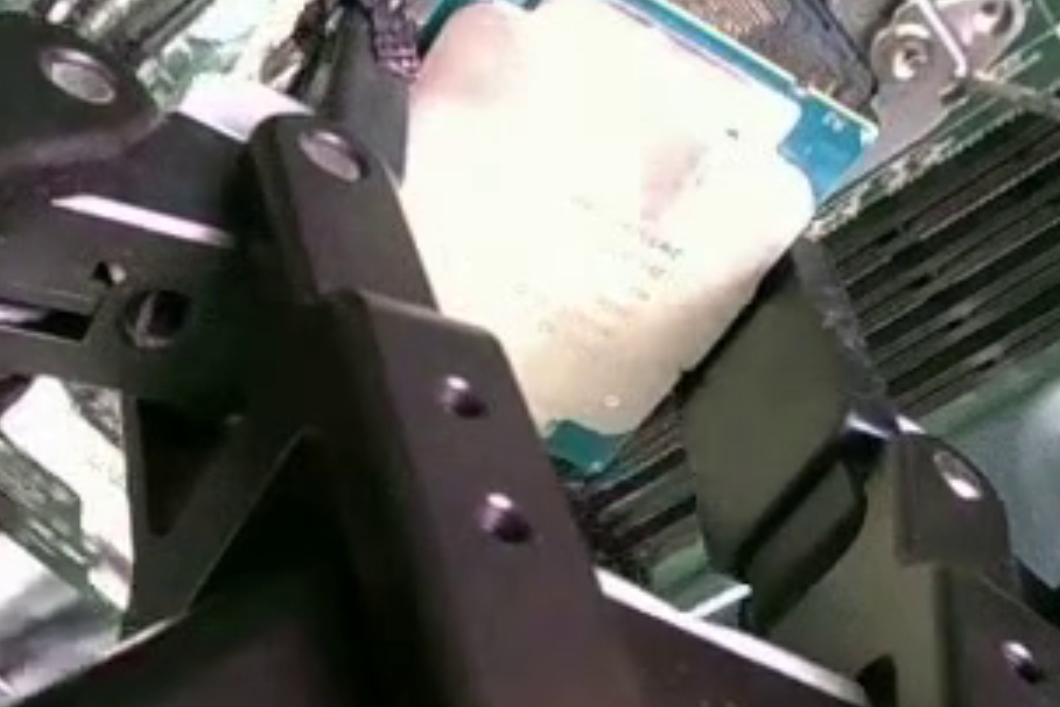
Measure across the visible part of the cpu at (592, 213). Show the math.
Physical size ≈ 4.3 cm
Endpoints: (407, 102), (743, 304)
Size in pixels = √((743 − 407)² + (304 − 102)²) = 392 px
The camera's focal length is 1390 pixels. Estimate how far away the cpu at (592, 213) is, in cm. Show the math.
Distance = focal length × physical size ÷ size in pixels = 1390 × 4.3 ÷ 392 = 15.2 cm
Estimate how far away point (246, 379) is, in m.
0.104
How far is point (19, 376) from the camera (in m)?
0.106
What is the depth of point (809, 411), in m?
0.136
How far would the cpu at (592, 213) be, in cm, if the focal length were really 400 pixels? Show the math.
Distance = focal length × physical size ÷ size in pixels = 400 × 4.3 ÷ 392 = 4.4 cm
